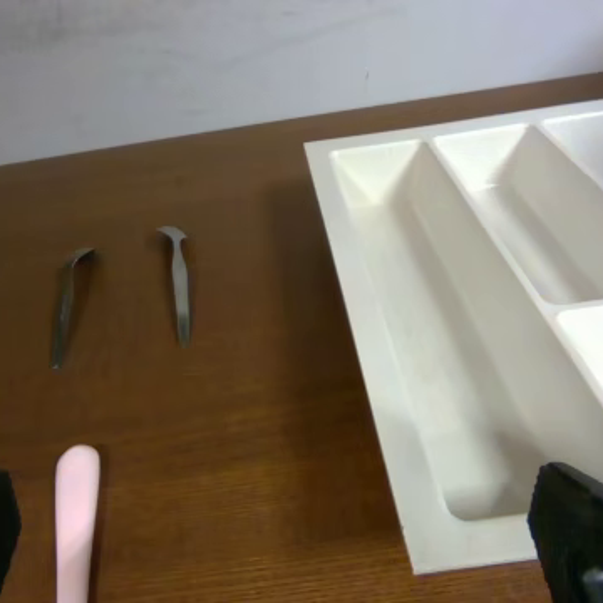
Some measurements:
Operator: For a grab at the centre of this view, which way would the grab be too far relative to the pink handle seen at 77,466, left or right?
Robot: Right.
Operator: Moving sideways at a steady speed, the tray seen at 556,344 would exit the picture quickest by heading which way, right or left?
Robot: Right.
